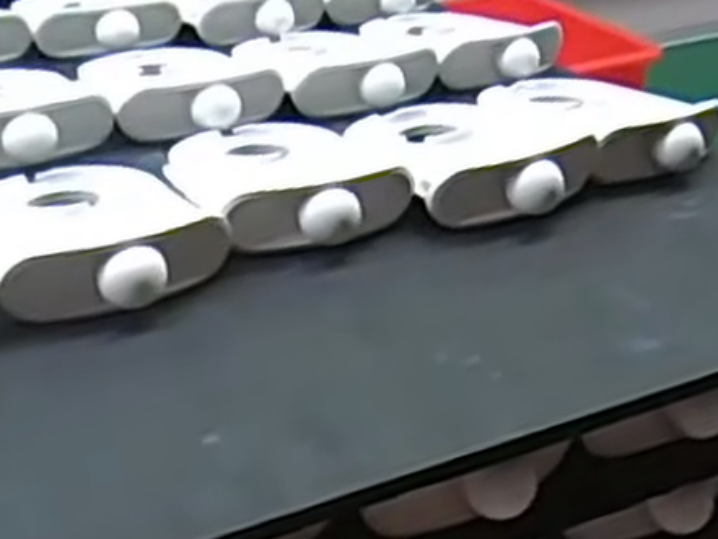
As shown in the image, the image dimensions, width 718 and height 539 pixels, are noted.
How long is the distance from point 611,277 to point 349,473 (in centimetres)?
10.4

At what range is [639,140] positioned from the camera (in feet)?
1.227

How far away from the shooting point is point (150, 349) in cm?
28.9

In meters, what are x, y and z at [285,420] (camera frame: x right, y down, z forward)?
(-0.016, 0.032, 0.262)

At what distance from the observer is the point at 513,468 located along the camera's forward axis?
0.271 meters

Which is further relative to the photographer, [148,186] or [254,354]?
[148,186]

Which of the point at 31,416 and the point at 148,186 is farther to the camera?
the point at 148,186

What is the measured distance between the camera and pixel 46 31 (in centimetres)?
46.5

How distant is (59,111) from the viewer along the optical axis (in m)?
0.377

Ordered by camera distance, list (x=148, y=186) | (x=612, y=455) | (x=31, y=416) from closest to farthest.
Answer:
(x=31, y=416) < (x=612, y=455) < (x=148, y=186)

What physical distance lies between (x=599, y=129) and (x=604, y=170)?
1.7cm

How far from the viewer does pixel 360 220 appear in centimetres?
32.8

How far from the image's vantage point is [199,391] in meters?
0.272

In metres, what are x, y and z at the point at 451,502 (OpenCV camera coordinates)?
(0.021, 0.051, 0.270)

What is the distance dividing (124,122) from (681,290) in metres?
0.186

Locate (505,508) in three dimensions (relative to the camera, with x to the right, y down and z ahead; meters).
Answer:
(0.033, 0.053, 0.270)

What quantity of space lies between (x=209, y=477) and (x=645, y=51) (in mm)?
800

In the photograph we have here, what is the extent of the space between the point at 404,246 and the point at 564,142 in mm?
57

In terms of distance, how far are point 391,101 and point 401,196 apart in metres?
0.087

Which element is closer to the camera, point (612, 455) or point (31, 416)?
point (31, 416)

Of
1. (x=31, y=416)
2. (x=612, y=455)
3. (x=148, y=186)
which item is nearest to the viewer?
(x=31, y=416)

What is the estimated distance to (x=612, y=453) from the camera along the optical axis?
298 mm

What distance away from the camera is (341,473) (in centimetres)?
25.1
